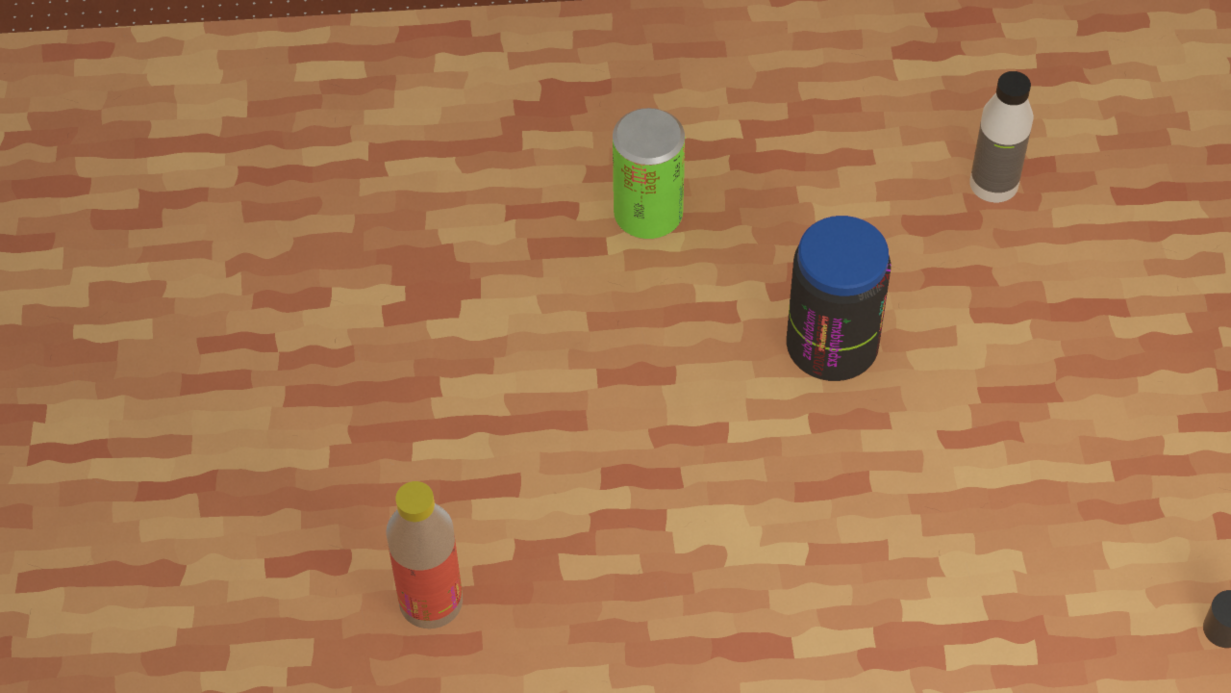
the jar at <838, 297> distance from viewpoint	2.03 m
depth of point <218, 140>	2.30 m
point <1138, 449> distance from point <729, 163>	0.48 m
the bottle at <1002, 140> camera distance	2.17 m
